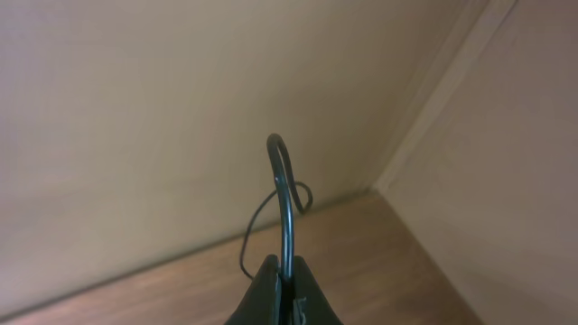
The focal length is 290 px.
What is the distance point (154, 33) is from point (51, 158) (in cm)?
15.2

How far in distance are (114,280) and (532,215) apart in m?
0.596

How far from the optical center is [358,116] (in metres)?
0.423

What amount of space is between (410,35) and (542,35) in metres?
0.138

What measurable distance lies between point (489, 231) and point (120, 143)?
50.3 centimetres

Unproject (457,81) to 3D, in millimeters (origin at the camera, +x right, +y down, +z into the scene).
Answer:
(246, -115, 418)

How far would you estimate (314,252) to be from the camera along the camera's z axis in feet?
1.731

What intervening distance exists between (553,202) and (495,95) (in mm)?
148

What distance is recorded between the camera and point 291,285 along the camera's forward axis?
0.073 m

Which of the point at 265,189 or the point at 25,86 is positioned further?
the point at 265,189

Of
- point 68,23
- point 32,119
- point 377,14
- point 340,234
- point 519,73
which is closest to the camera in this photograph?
point 68,23

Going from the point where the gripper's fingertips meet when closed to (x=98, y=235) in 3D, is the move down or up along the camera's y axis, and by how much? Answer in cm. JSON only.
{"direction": "down", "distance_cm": 5.8}

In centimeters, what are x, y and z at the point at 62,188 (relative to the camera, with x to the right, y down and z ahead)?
(-22.5, 2.6, 29.2)

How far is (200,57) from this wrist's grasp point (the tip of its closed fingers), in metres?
0.215

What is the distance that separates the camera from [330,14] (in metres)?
0.277

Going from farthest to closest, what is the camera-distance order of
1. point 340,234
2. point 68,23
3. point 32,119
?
point 340,234 → point 32,119 → point 68,23

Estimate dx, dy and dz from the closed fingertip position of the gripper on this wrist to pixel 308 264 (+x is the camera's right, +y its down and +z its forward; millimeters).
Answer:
(40, 144, 417)

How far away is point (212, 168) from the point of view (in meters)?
0.372

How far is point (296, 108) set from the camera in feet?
1.170

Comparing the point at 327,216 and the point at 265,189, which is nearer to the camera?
the point at 265,189

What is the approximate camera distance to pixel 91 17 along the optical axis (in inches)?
7.77

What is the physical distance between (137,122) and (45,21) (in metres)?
0.102

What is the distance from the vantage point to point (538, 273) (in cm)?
38.6

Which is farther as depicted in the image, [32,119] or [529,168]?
[529,168]

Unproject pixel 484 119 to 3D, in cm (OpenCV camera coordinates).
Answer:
(27.2, -5.8, 39.8)

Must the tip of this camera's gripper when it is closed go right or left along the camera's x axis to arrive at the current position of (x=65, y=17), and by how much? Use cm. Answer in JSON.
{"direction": "left", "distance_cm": 14.5}

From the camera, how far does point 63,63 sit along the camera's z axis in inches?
8.31
